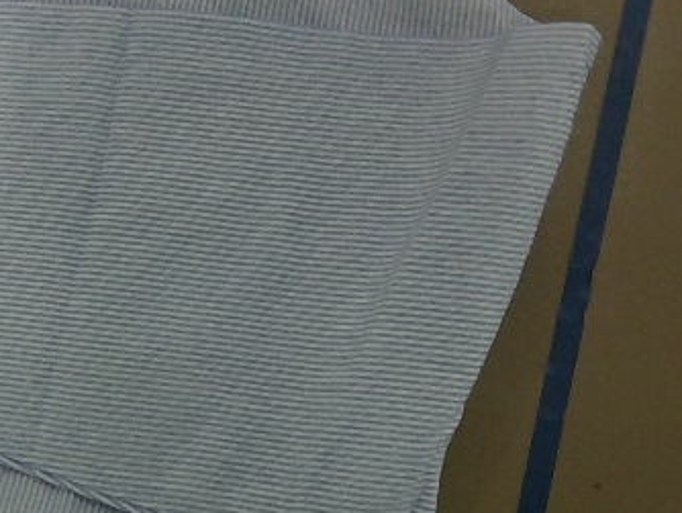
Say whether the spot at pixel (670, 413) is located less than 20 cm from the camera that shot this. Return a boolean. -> False
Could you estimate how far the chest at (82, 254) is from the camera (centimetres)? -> Its depth is about 35 cm.
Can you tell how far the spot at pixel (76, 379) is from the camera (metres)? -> It's 0.34 m away.
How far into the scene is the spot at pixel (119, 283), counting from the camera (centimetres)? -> The depth is 35 cm.
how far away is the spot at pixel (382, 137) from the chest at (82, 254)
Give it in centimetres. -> About 12 cm.
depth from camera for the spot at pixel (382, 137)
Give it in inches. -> I'd say 14 in.
